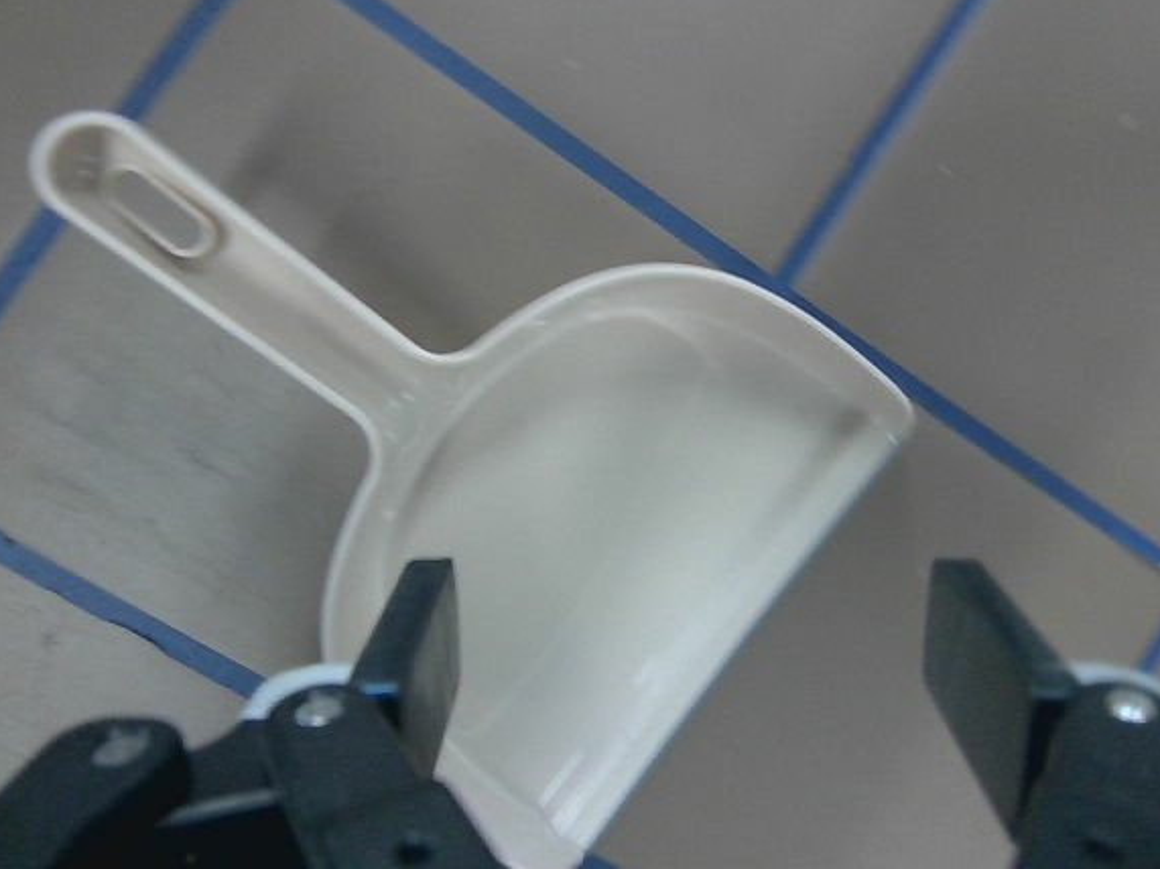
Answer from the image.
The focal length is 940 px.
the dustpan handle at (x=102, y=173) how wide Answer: 3.6 cm
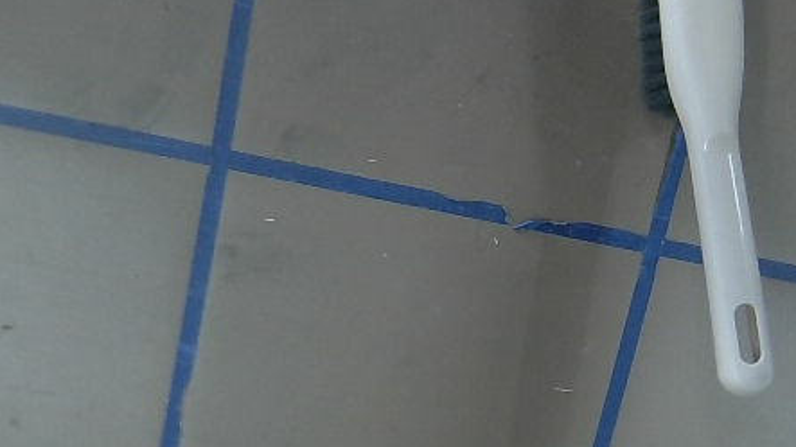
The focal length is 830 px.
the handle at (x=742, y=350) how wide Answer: 2.3 cm
